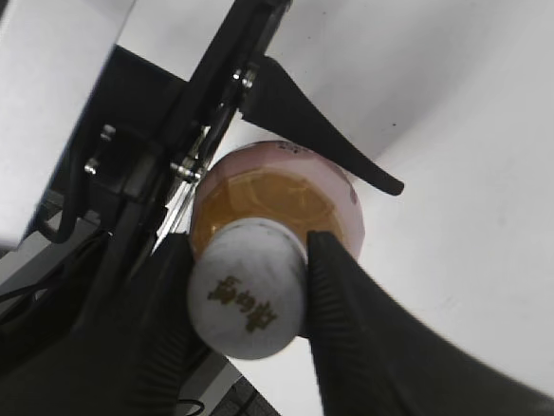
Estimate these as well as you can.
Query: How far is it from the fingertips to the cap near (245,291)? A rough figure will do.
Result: 11 millimetres
